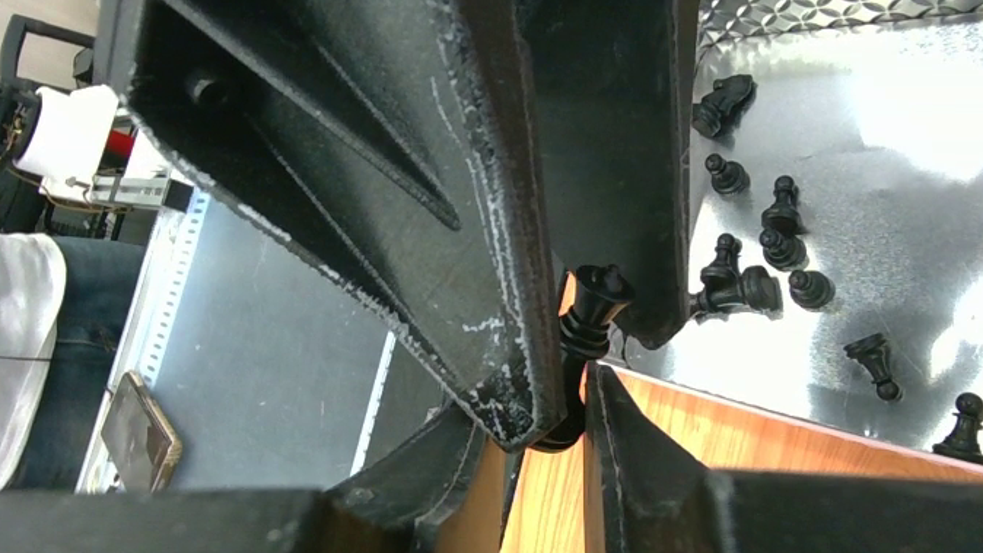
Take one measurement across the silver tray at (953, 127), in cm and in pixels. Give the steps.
Physical size ~ 17.4 cm
Edges: (842, 432), (941, 1)
Size in pixels = sqrt((941 - 842)**2 + (432 - 1)**2) = 442 px
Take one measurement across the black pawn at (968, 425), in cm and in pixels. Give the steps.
Physical size ~ 2.2 cm
Edges: (959, 459), (976, 396)
Size in pixels = sqrt((976 - 959)**2 + (459 - 396)**2) = 65 px
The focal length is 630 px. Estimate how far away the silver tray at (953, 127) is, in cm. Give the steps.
Depth = focal length * physical size / size in pixels = 630 * 17.4 / 442 = 24.8 cm
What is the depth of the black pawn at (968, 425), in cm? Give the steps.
Depth = focal length * physical size / size in pixels = 630 * 2.2 / 65 = 21.3 cm
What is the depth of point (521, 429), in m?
0.098
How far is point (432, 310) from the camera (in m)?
0.097
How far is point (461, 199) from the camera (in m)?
0.085
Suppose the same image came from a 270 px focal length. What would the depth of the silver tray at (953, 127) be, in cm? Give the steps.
Depth = focal length * physical size / size in pixels = 270 * 17.4 / 442 = 10.6 cm
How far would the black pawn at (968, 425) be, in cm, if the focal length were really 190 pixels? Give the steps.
Depth = focal length * physical size / size in pixels = 190 * 2.2 / 65 = 6.4 cm
